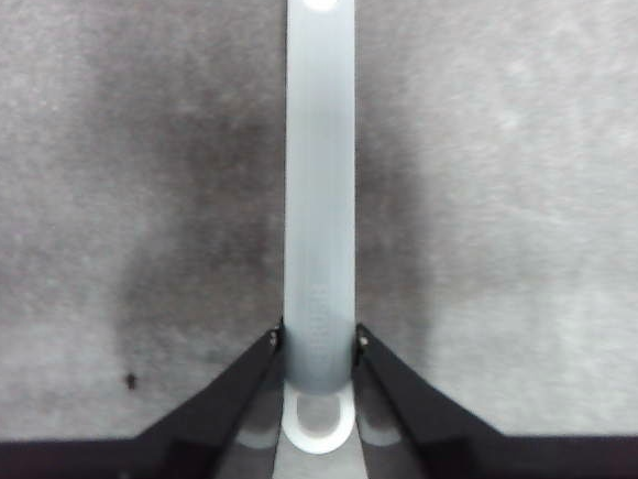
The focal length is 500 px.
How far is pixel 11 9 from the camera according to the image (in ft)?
0.503

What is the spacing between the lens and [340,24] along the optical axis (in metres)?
0.123

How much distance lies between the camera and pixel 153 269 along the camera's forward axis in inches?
5.81

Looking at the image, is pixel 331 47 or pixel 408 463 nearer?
pixel 408 463

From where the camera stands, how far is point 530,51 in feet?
0.647

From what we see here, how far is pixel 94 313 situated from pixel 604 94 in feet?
0.668

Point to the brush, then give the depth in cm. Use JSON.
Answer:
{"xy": [320, 196], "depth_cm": 12.1}

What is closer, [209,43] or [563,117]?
[209,43]

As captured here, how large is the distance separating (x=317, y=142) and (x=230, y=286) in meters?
0.055

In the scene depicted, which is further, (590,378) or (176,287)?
(590,378)

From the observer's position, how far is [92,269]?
5.66 inches

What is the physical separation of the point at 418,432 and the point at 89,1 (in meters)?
0.160

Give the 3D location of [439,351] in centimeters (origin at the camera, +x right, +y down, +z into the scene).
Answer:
(3.9, 3.7, 16.3)

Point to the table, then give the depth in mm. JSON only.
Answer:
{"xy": [530, 196], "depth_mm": 183}

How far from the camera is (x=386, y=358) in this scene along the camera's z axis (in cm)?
10.9

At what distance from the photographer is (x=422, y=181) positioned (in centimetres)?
17.4

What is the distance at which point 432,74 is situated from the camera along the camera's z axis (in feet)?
0.605

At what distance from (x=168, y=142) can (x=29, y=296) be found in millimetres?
59

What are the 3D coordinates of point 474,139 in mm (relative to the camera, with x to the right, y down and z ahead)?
(57, -37, 183)
